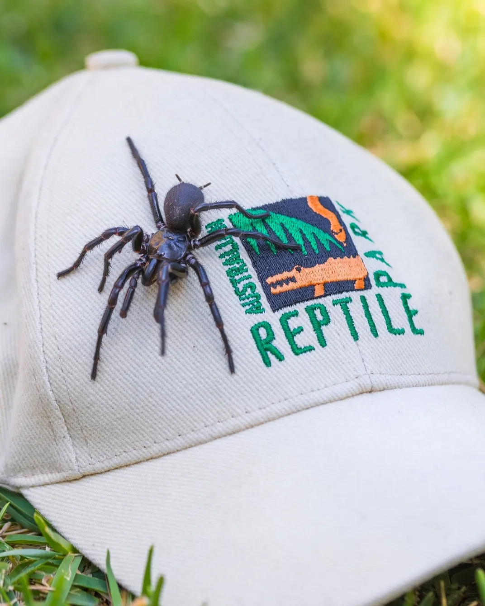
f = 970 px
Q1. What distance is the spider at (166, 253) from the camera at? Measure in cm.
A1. 34.3 cm

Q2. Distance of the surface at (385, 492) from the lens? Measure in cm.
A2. 29.9 cm

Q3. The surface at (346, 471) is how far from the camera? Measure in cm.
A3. 30.3 cm

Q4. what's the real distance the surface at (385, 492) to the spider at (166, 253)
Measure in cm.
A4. 11.2 cm

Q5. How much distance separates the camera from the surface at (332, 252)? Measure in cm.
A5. 34.0 cm

